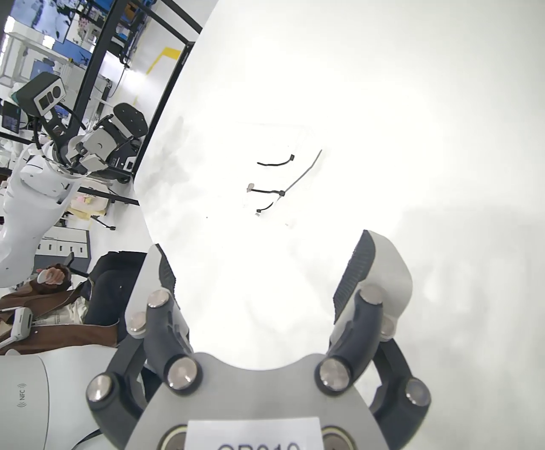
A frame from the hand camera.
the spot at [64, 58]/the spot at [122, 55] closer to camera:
The spot at [64, 58]
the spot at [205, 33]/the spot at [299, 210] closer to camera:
The spot at [299, 210]
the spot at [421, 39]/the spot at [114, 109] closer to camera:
The spot at [421, 39]
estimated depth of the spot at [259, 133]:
28 cm
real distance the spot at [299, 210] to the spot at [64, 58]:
467 cm
